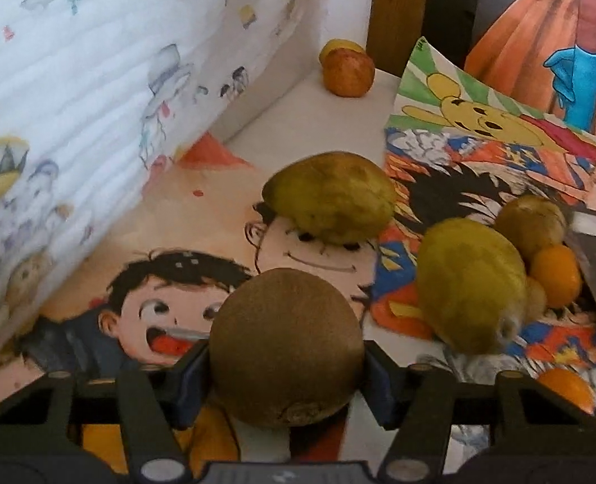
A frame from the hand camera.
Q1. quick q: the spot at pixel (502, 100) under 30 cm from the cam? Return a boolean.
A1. false

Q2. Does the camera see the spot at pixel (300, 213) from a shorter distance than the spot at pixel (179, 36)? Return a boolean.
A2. false

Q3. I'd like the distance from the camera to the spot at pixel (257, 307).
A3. ~13.1 cm

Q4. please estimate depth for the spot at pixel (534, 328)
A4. ~20.1 cm

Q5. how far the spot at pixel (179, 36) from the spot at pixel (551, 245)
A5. ~23.0 cm

